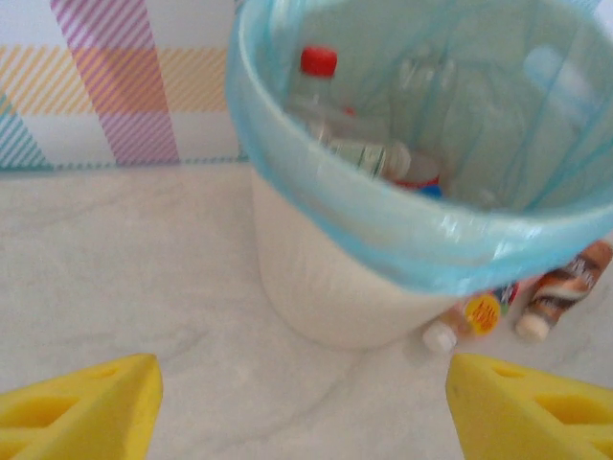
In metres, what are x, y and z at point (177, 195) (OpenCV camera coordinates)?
(-0.167, -0.049, 0.510)

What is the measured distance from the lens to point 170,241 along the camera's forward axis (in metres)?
0.471

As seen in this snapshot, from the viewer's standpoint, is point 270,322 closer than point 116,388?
No

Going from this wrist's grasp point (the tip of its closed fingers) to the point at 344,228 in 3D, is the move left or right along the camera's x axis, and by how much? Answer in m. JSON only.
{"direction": "right", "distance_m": 0.020}

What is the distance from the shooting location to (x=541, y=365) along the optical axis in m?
0.442

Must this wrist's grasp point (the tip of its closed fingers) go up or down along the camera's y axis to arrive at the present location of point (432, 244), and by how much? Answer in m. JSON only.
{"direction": "up", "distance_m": 0.029}

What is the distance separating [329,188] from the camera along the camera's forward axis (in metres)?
0.176

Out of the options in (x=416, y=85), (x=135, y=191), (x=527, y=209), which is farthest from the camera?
(x=135, y=191)

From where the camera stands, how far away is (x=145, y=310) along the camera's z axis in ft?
1.384

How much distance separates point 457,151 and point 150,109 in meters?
0.371

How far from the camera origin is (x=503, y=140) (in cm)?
34.7

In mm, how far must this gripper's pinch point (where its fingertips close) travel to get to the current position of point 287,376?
333

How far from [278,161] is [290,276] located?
5.76 inches

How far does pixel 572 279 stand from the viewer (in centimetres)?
44.8

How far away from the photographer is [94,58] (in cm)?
40.9

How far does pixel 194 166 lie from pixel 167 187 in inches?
2.19

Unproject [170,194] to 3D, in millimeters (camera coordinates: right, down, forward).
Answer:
(-178, -50, 509)

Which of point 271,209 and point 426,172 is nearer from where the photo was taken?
point 271,209

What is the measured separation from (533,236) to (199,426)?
0.343m

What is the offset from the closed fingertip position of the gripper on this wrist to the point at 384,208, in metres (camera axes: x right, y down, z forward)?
(0.036, -0.045, 0.075)

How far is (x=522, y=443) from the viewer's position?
0.209 feet

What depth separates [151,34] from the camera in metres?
0.397

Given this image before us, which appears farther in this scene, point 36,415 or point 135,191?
point 135,191

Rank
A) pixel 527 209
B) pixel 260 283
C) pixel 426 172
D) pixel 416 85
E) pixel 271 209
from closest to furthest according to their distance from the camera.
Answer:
pixel 271 209
pixel 527 209
pixel 416 85
pixel 426 172
pixel 260 283

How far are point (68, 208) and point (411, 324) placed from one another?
0.437 metres

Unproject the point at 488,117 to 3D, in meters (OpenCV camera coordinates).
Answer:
(0.178, -0.109, 0.356)

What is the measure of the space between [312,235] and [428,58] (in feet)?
0.815
